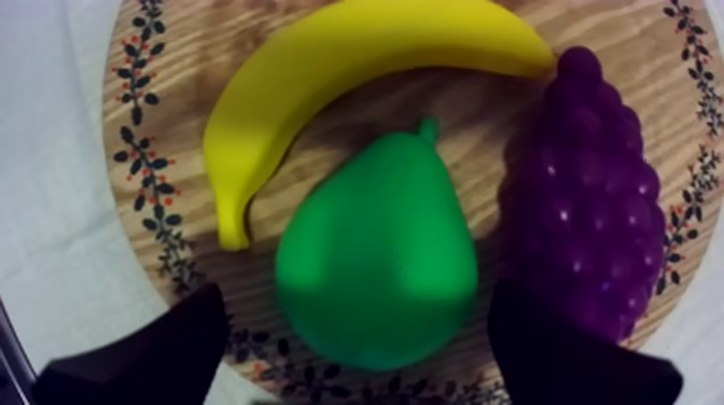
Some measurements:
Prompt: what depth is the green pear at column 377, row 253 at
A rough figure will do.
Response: around 11 centimetres

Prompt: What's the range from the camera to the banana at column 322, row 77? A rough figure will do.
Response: around 14 centimetres

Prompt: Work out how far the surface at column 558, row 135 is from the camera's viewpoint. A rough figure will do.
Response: around 13 centimetres

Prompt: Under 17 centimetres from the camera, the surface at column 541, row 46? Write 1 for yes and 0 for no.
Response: 1

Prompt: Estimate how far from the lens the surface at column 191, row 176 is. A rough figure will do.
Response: around 16 centimetres

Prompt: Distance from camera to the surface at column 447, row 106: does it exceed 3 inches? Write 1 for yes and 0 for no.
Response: 1

